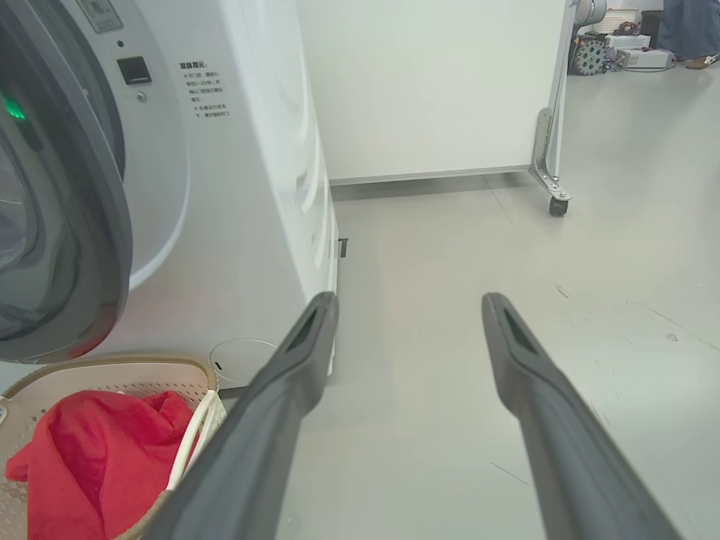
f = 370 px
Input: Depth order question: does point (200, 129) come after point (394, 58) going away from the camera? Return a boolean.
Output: false
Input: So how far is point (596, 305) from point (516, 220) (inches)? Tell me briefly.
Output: Roughly 14 inches.
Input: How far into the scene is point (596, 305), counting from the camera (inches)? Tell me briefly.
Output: 26 inches or so.
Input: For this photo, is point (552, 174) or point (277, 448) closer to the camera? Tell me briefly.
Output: point (277, 448)
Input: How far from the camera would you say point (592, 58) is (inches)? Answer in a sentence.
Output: Point (592, 58) sits about 98 inches away.
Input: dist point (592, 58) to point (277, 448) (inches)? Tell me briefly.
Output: approx 130 inches
